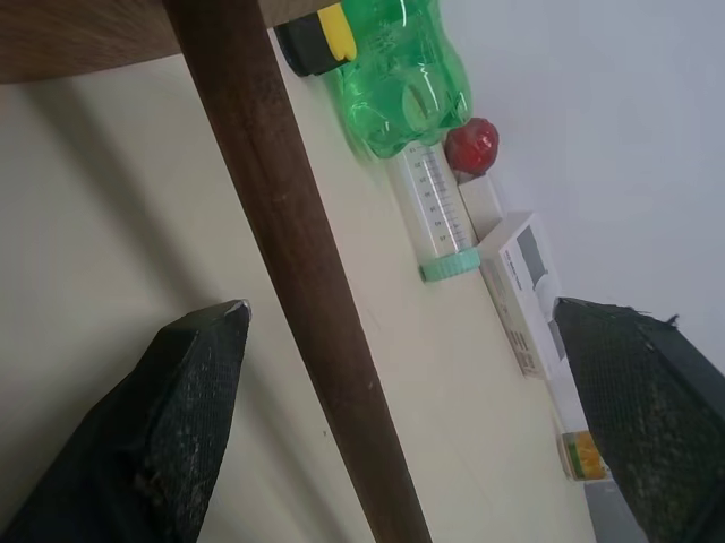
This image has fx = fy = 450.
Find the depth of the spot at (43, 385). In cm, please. about 7.4 centimetres
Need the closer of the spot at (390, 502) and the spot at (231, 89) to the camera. the spot at (231, 89)
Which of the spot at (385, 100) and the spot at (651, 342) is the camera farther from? the spot at (385, 100)
